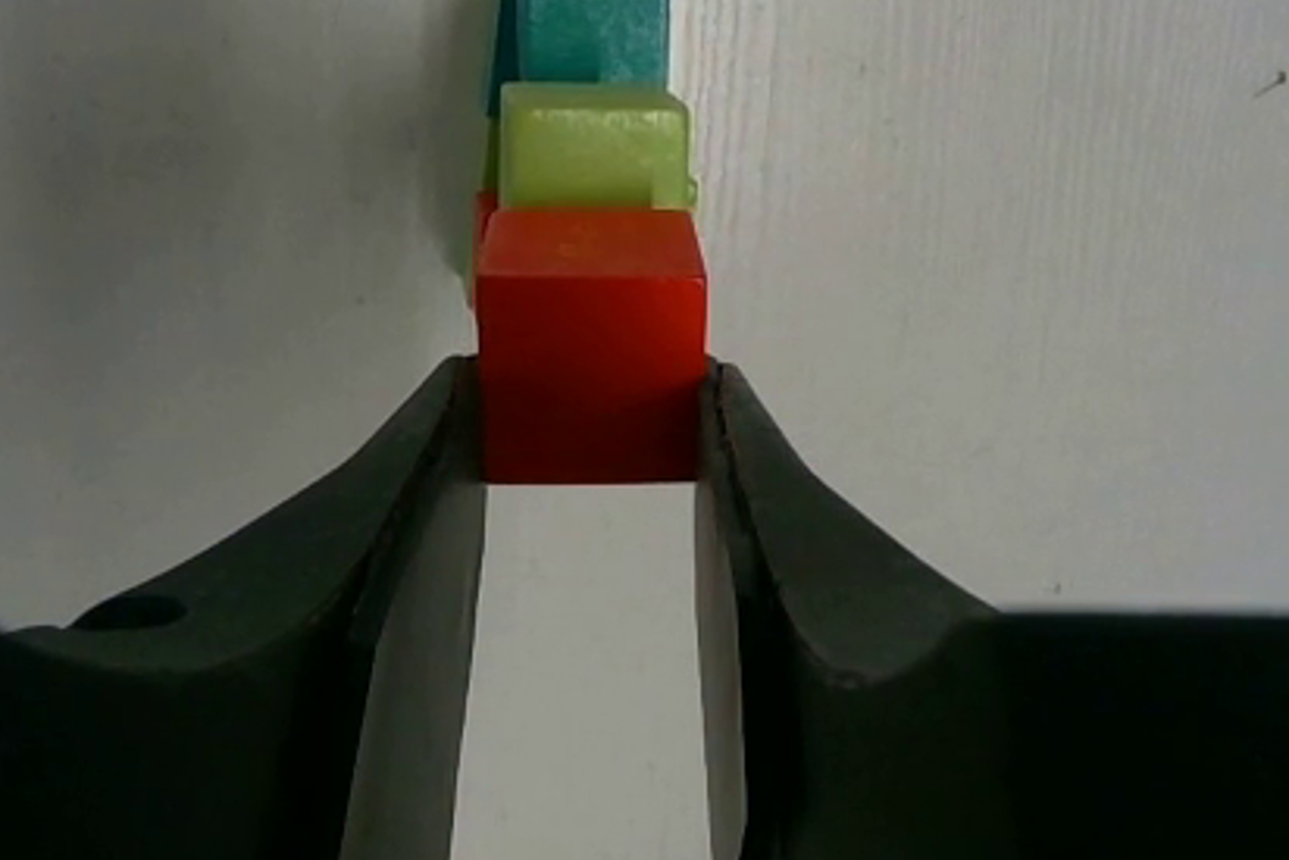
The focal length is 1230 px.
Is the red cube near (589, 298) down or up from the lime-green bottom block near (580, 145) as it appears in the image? down
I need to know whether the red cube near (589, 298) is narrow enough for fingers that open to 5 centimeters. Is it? Yes
